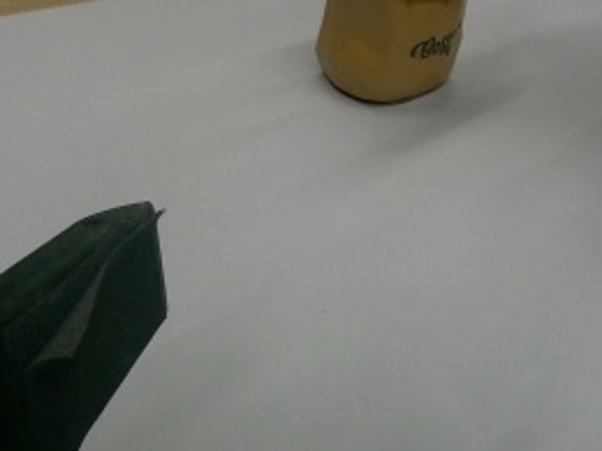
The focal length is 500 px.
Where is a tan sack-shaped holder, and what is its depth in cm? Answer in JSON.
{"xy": [387, 45], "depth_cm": 25.9}
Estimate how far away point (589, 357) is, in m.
0.169
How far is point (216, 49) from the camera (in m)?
0.318
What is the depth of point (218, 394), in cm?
14.7
